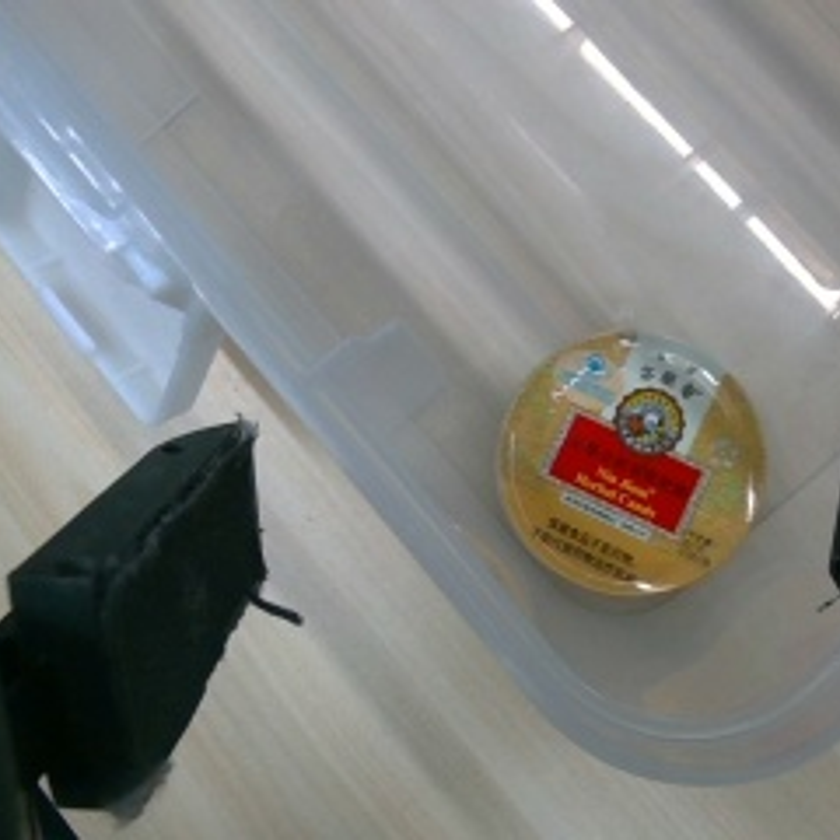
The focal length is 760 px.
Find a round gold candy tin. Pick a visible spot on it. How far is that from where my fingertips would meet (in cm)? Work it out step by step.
Where the fingertips would meet: at (541, 463), depth ≈ 11.2 cm
Round gold candy tin: at (628, 446), depth ≈ 19.6 cm
Forward = object depth − fingertip depth = 19.6 − 11.2 = 8.4 cm
Right of the fingertips ≈ 2.9 cm
Down from the fingertips ≈ 0.0 cm
Total distance = √(forward² + right² + down²) = √(8.4² + 2.9² + 0.0²) = 8.9 cm
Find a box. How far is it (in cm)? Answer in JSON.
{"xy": [425, 187], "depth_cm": 23.2}
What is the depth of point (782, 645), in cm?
21.8
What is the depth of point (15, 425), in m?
0.233
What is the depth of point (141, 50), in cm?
24.1
